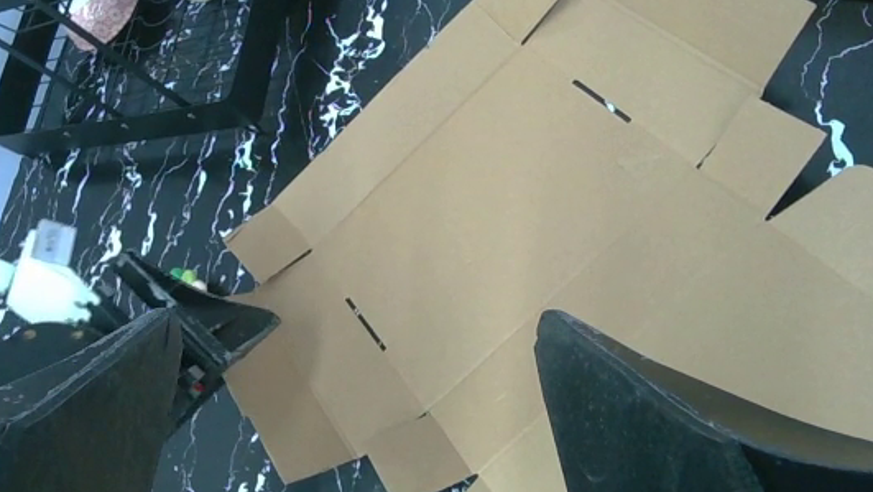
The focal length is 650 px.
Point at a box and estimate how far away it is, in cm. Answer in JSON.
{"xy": [577, 155], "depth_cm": 48.8}
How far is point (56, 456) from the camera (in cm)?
9.0
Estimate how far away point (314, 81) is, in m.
0.648
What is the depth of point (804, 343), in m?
0.379
